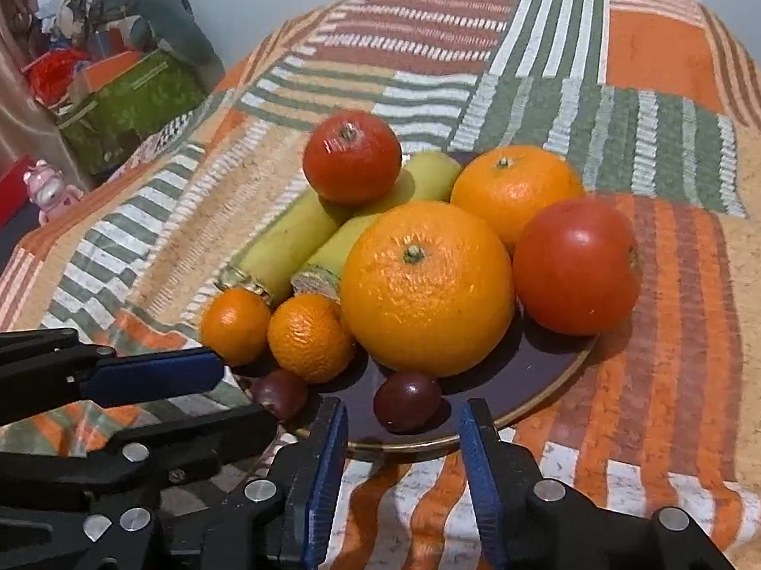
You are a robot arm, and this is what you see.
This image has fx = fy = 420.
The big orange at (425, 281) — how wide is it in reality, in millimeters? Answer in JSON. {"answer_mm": 62}
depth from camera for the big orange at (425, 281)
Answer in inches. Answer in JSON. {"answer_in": 5}
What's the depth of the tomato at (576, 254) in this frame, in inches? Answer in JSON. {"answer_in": 5}
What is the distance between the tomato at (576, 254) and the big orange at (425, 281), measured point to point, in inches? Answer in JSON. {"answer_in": 2}
